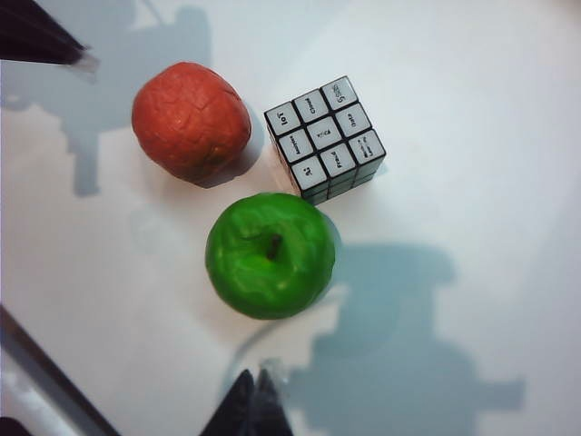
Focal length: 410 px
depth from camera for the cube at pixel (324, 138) Around 250 millimetres.
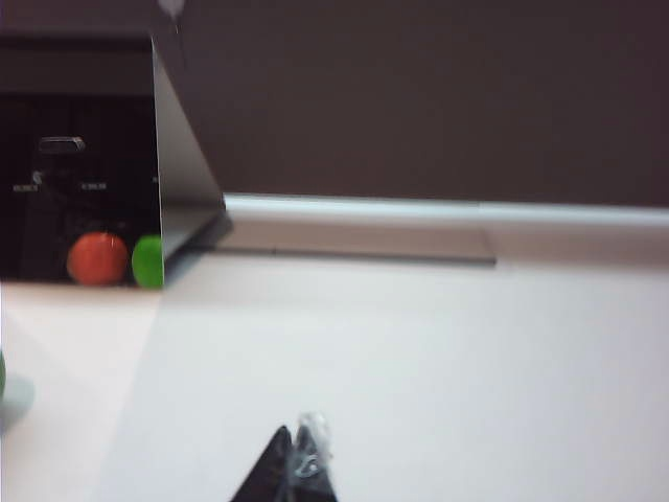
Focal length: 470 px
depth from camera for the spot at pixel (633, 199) Around 615 millimetres.
